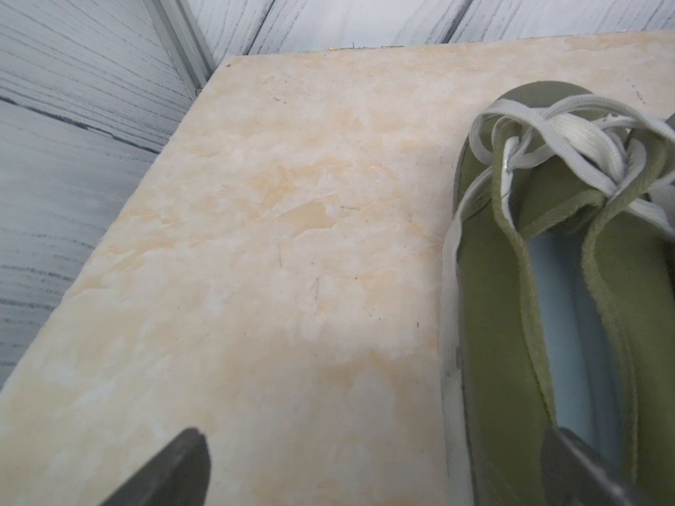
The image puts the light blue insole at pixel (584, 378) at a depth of 5 inches.
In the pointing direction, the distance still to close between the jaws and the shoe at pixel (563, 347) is 2 inches.
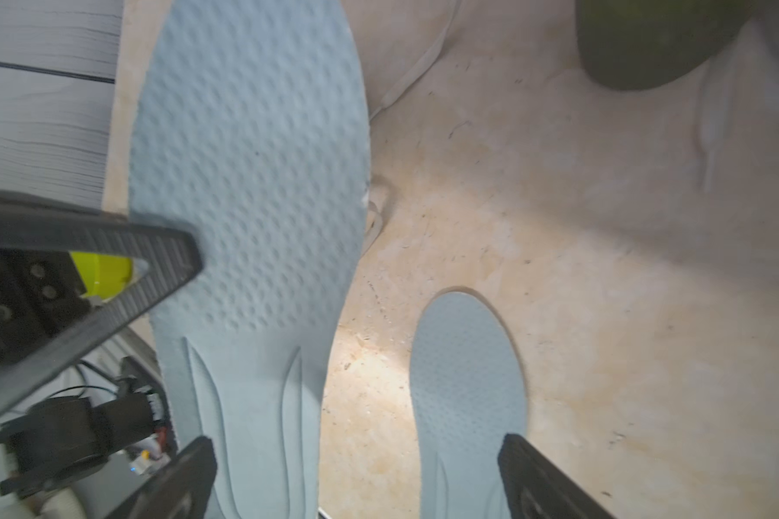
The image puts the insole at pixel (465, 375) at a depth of 9 inches.
